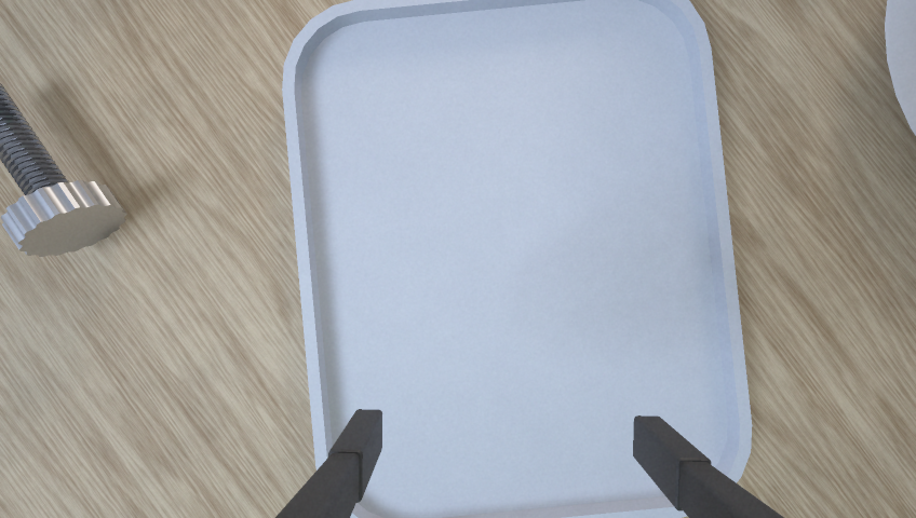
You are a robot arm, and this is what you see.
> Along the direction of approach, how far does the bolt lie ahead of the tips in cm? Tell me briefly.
Still 6.3 centimeters.
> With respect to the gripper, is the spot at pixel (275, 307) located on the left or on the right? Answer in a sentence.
I'm going with left.
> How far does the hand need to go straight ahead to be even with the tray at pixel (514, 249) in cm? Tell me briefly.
About 10.6 centimeters along the axis.
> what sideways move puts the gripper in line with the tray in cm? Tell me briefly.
Around 1.5 centimeters right.
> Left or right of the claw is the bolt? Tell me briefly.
My answer: left.
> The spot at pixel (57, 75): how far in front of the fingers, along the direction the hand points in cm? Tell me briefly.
11.1 centimeters from the fingertips.
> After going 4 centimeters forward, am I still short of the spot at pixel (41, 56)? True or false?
true
